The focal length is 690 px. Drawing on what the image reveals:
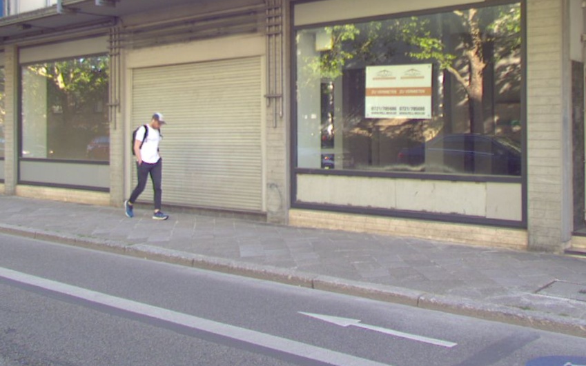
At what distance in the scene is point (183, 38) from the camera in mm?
11701

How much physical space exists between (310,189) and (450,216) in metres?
2.26

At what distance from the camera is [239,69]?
36.3ft

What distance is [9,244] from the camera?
9976 millimetres

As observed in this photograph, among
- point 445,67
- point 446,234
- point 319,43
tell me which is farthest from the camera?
point 445,67

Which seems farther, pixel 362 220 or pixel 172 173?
pixel 172 173

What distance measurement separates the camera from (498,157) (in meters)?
16.7

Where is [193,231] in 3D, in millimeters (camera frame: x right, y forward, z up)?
(-1451, 10040, -682)

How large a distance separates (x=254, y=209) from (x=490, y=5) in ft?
15.3

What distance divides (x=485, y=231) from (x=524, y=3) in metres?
2.75

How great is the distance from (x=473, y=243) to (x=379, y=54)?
899 centimetres

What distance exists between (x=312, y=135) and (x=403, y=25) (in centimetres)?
214

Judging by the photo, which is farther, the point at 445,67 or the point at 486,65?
the point at 486,65

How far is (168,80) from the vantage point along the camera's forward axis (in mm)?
12099

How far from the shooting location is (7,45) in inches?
604

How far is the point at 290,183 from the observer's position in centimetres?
1049

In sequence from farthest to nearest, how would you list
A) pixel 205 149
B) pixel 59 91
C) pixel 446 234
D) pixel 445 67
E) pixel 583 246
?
pixel 59 91, pixel 445 67, pixel 205 149, pixel 446 234, pixel 583 246

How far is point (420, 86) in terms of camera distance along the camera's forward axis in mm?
9141

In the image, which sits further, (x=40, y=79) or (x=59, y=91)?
(x=59, y=91)

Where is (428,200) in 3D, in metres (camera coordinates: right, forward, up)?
(1.75, 9.11, -0.21)

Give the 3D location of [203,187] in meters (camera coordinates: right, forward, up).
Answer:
(-1.51, 11.64, -0.06)

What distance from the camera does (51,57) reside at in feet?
47.3

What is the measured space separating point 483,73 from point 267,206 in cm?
800
